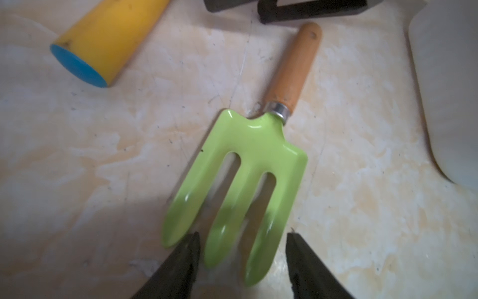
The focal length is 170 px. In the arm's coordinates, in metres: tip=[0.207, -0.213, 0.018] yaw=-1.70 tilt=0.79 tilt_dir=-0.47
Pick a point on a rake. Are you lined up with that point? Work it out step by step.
Rake: at (248, 144)
Going straight down, the gripper lands at: (235, 238)
Offset right in the picture ≈ 0.008 m
Offset up in the picture ≈ 0.057 m
Picture right, in the arm's axes = (cos(yaw), sin(yaw)) = (cos(-1.70), sin(-1.70)) = (-0.129, -0.992)
Picture up, in the arm's axes = (-sin(yaw), cos(yaw)) = (0.992, -0.129)
Move = offset right · picture right + offset up · picture up = 0.008 · (-0.129, -0.992) + 0.057 · (0.992, -0.129) = (0.056, -0.015) m
Goal = tip + move = (0.207, -0.213) + (0.056, -0.015) = (0.263, -0.228) m
Distance to move = √(0.056² + (-0.015)²) = 0.058 m
Lined up (within 0.02 m)? 0.058 ≥ 0.02, so no
